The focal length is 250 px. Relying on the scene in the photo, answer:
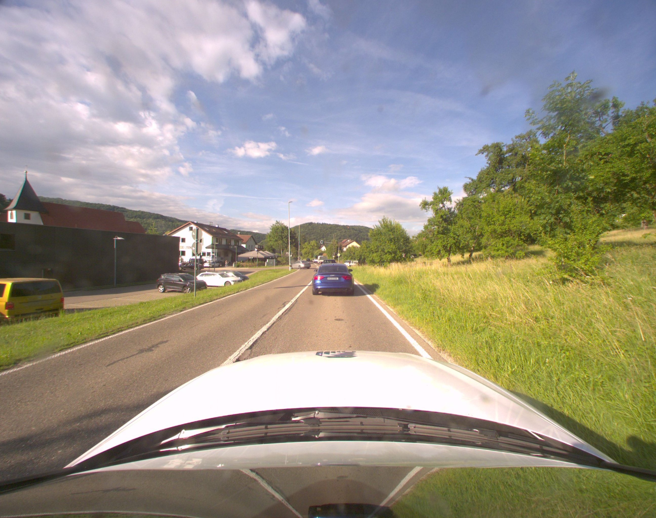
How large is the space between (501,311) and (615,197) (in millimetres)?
14770

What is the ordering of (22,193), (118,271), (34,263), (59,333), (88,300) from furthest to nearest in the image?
(22,193) > (118,271) > (34,263) > (88,300) > (59,333)

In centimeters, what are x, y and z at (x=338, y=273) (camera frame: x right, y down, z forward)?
(25, 64, 982)

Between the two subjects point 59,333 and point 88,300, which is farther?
point 88,300

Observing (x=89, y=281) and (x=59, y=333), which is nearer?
(x=59, y=333)

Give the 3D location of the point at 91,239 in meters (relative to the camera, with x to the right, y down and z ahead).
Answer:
(-23.78, -1.75, 24.25)

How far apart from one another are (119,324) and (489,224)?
85.9 feet

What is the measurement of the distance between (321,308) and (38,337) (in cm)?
689

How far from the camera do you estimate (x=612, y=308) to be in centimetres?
453

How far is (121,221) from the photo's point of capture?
2763 inches

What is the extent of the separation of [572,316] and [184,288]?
22731mm

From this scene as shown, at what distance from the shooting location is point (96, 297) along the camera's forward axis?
18365mm

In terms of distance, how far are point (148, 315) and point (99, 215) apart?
83.9 metres

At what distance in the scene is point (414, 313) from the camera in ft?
20.2

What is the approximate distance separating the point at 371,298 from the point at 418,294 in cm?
183

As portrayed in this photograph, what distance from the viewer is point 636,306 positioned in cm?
451

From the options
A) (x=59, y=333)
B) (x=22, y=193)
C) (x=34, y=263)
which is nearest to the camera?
(x=59, y=333)

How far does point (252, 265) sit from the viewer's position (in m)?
54.8

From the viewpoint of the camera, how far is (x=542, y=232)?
27.4 feet

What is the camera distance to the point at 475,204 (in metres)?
32.2

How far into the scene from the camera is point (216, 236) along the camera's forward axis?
58.2 metres

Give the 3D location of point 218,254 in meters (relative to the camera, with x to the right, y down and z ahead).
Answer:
(-29.11, -0.90, 62.73)

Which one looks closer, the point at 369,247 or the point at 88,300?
the point at 88,300
